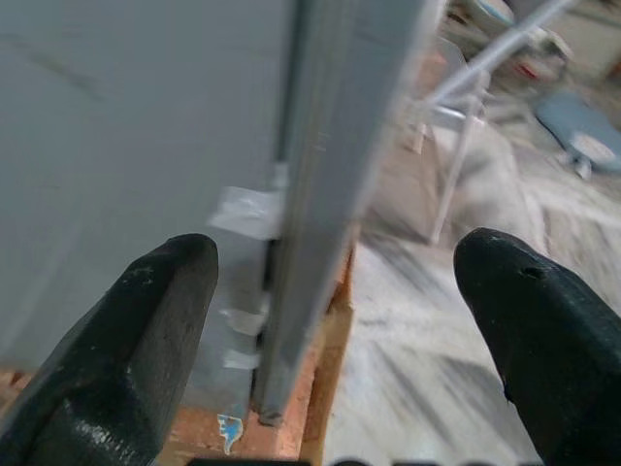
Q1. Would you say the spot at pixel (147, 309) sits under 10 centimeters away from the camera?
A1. Yes.

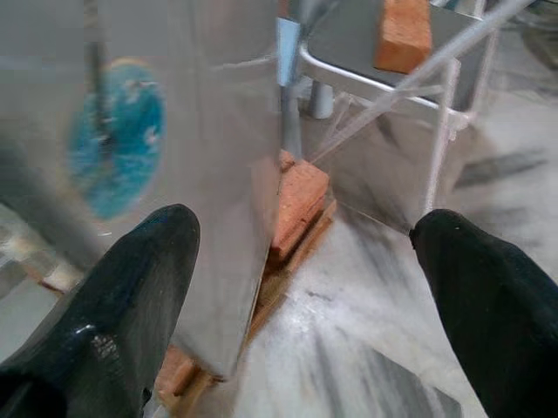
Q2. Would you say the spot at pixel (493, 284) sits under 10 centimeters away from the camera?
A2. Yes.

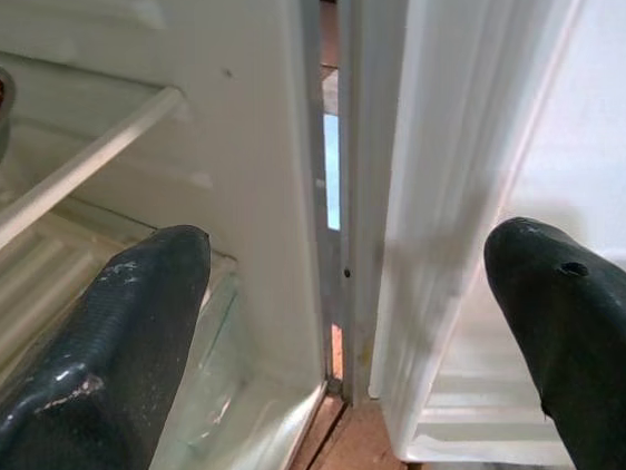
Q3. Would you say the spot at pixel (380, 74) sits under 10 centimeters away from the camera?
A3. No.

